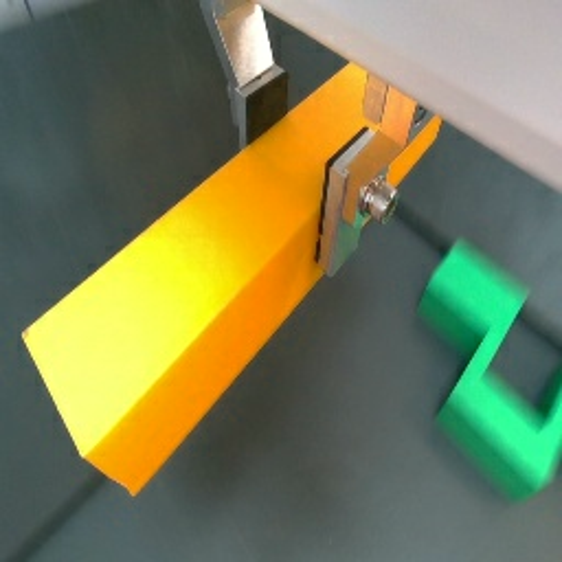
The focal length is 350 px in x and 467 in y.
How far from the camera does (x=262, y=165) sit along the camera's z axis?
149 mm

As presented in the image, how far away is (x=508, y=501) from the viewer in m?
0.224

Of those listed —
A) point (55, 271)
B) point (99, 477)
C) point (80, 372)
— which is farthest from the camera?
point (99, 477)

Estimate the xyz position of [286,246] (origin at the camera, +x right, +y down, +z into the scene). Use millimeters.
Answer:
(5, -10, 131)

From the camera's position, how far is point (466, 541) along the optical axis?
8.41 inches

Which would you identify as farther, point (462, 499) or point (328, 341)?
point (328, 341)

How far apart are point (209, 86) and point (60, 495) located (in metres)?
0.230

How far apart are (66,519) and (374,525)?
19.7 centimetres

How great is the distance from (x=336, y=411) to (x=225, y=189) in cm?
16.4

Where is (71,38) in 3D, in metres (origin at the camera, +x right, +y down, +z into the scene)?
(-0.125, -0.113, 0.209)

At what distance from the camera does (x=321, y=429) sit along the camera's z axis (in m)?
0.247

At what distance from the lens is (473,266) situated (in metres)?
0.281

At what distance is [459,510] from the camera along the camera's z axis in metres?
0.222

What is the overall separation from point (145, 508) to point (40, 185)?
16.4 centimetres

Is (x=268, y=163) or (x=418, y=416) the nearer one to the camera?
(x=268, y=163)

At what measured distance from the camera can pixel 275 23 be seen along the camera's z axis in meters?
0.283

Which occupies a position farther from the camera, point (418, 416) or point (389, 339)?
point (389, 339)

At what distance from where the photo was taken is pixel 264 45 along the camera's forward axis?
0.477 feet

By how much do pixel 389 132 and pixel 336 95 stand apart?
65mm

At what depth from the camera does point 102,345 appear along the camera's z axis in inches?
4.28

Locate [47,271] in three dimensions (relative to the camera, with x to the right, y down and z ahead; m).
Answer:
(-0.137, -0.006, 0.205)

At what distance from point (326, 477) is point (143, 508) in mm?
121

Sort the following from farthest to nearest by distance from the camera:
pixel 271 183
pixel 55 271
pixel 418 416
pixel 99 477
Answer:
pixel 418 416
pixel 99 477
pixel 55 271
pixel 271 183
